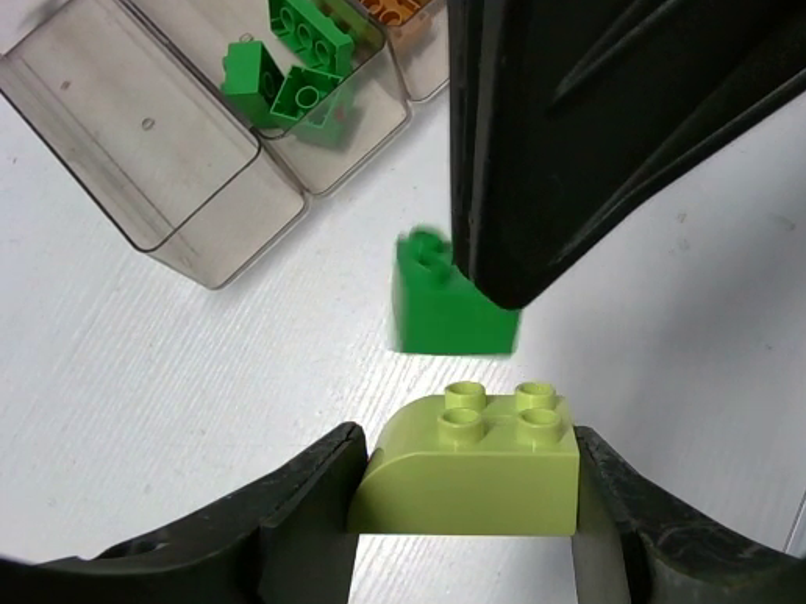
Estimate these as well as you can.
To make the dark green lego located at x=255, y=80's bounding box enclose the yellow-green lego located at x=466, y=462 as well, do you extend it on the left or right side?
right
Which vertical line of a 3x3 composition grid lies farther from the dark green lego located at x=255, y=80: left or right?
right
